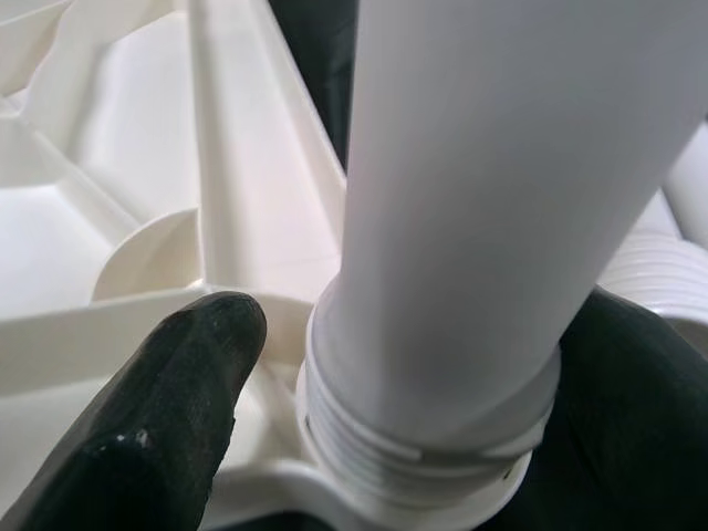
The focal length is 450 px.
**How long would a straight line from the spot at (655, 335) to the spot at (347, 479) be?
(a) 2 inches
(b) 3 inches
(c) 5 inches**
a

**Calculate the distance from the spot at (382, 345) to the spot at (294, 501).
(a) 1 inch
(b) 2 inches**
b

**The spot at (655, 335) — depth? No need to be exact.**
3 inches

